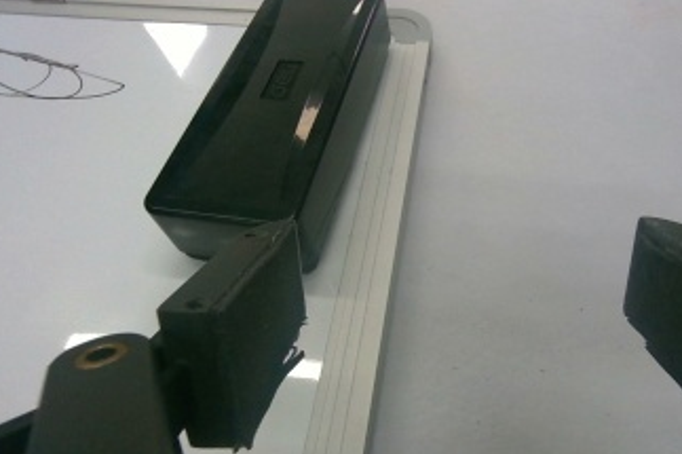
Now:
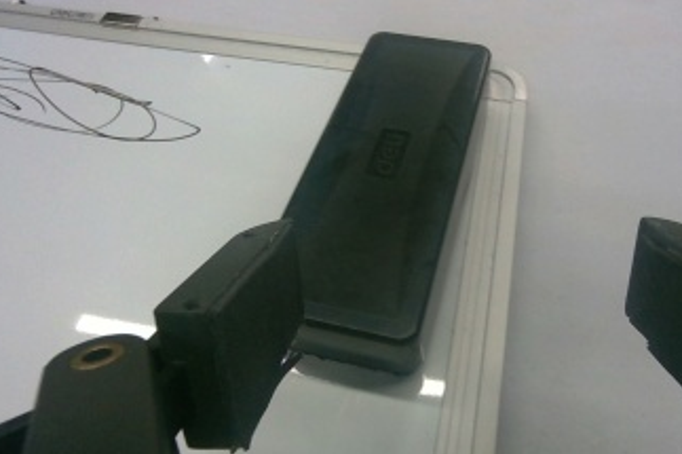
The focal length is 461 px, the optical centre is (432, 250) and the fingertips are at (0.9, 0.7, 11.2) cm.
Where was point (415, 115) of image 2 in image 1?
[309, 46]
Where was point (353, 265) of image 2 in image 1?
[242, 169]
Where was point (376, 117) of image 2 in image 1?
[273, 51]
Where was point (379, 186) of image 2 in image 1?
[271, 107]
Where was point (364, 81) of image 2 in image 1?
[263, 21]
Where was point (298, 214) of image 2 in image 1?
[195, 134]
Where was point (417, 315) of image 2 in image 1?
[297, 202]
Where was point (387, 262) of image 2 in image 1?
[273, 165]
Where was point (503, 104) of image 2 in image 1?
[406, 45]
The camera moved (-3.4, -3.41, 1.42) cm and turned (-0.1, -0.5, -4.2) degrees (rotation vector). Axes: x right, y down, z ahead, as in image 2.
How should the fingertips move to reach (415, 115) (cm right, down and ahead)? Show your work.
Match in image 1: (309, 46)
Lens distortion: small
Without the rotation = (309, 46) rotated by (0.1, 0.5, 4.2) degrees = (328, 37)
Shift in x = 328 - 415 = -87 px
Pixels from centre = 328 - 432 = -104 px
Depth = (focal length * move right - pixels from centre * move ahead) / shift = (461 * (-3.4) - (-104) * 1.42) / (-87) = (-1567.4 - (-147.68)) / (-87) = -1419.72 / (-87) = 16.3 cm
Right of the camera = (x - centre x) * depth / focal length = (415 - 432) * 16.3 / 461 = -0.6 cm
Down from the camera = (y - centre y) * depth / focal length = (115 - 250) * 16.3 / 461 = -4.8 cm
Offset = (right, down, depth) - fingertips = (-0.6, -4.8, 16.3) - (0.9, 0.7, 11.2) = (-1.5, -5.5, 5.1) cm
Between the fingers? no
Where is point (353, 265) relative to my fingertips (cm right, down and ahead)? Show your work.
Match in image 1: (242, 169)
Lens distortion: small
Without the rotation = (242, 169) rotated by (0.1, 0.5, 4.2) degrees = (253, 155)
Shift in y = 155 - 265 = -110 px
Pixels from centre = 155 - 250 = -95 px
Depth = (focal length * move down - pixels from centre * move ahead) / shift = (461 * (-3.41) - (-95) * 1.42) / (-110) = (-1572.01 - (-134.9)) / (-110) = -1437.11 / (-110) = 13.1 cm
Right of the camera = (x - centre x) * depth / focal length = (353 - 432) * 13.1 / 461 = -2.2 cm
Down from the camera = (y - centre y) * depth / focal length = (265 - 250) * 13.1 / 461 = 0.4 cm
Offset = (right, down, depth) - fingertips = (-2.2, 0.4, 13.1) - (0.9, 0.7, 11.2) = (-3.1, -0.3, 1.9) cm
Between the fingers? no
